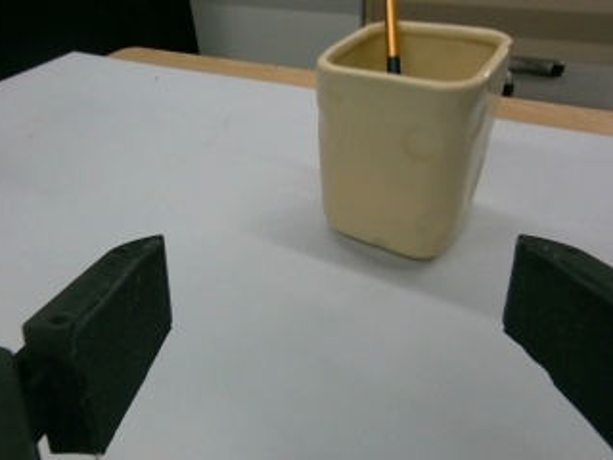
Next: the cream ceramic square cup at 407,144 or the orange pencil at 391,31, which is closer to the camera?
the cream ceramic square cup
Note to self: check how much farther the spot at pixel 56,271 is from the camera than the spot at pixel 479,96. Use cm.
7.8 cm
Need to know the nearer one: the spot at pixel 280,363 or the spot at pixel 77,271.
the spot at pixel 280,363
What's the depth of the spot at pixel 470,368 in this frame? Use cm.
19.3 cm
Estimate the distance between the camera and the spot at pixel 449,294. Use cm.
22.7 cm
So how far is the orange pencil at 391,31 from the cream ceramic square cup at 407,144? Use cm.
8.3 cm
Estimate depth: the spot at pixel 535,89. Use cm.
176.4 cm
